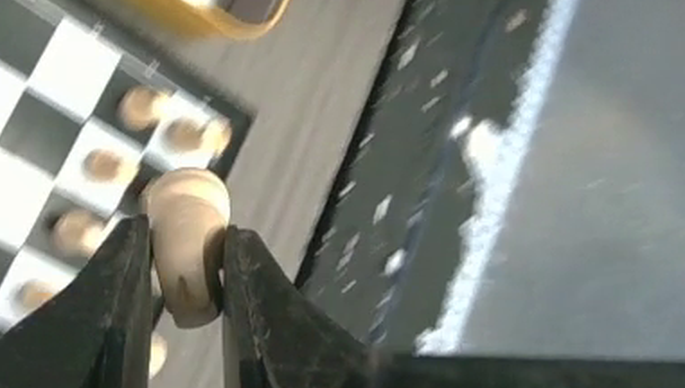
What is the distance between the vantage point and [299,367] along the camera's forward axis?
0.268 ft

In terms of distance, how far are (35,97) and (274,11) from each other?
112 millimetres

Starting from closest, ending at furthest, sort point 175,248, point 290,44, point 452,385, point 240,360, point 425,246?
point 452,385, point 240,360, point 175,248, point 290,44, point 425,246

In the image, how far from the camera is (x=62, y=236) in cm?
32.3

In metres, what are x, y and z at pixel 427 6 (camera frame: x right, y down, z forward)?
(0.049, -0.114, 0.479)

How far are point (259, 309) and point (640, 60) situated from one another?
0.58m

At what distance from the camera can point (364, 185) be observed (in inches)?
18.15

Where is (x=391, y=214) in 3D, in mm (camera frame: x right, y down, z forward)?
(26, 12, 475)

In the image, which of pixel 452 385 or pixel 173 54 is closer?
pixel 452 385

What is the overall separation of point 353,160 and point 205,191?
297 mm

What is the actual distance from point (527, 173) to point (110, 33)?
0.31 m

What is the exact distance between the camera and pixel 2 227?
0.31 m

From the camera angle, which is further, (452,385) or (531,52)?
(531,52)

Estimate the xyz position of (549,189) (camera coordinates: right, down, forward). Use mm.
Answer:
(136, -4, 563)

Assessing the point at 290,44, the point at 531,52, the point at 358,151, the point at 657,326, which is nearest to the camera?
the point at 290,44

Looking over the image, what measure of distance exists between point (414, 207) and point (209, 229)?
1.131ft

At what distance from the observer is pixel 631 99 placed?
615mm

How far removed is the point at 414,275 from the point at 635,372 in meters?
0.46

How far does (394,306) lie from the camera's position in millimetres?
482

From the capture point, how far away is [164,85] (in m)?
0.35

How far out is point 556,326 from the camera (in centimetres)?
58.1

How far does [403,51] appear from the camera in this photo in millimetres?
470

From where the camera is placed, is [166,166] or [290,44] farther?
[290,44]
